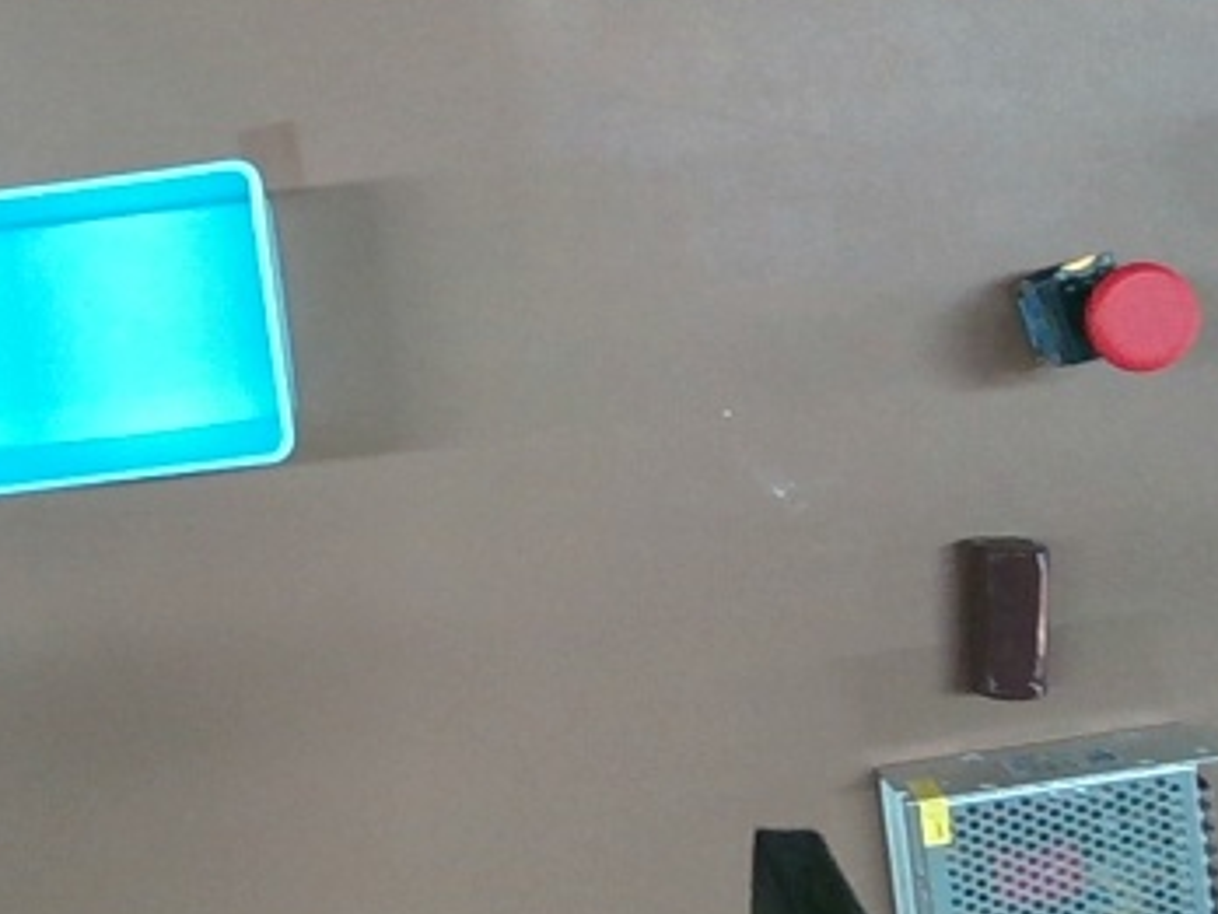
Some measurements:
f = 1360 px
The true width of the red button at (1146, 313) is 4.0 centimetres.
